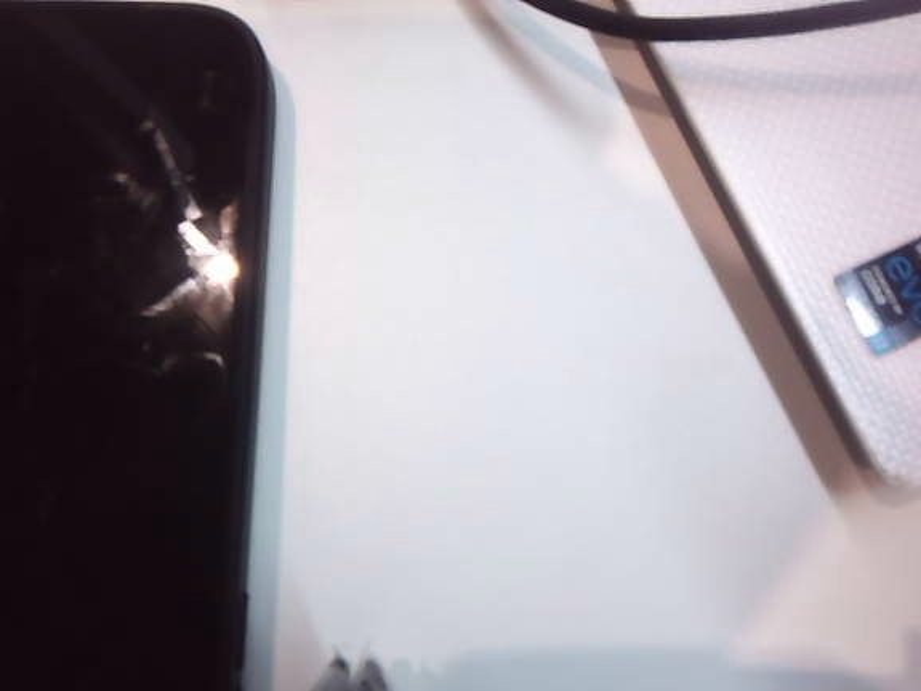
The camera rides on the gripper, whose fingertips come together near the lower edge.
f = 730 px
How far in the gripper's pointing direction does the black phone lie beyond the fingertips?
approx. 6.2cm
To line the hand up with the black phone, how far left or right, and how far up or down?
4.8cm to the left / 5.2cm up
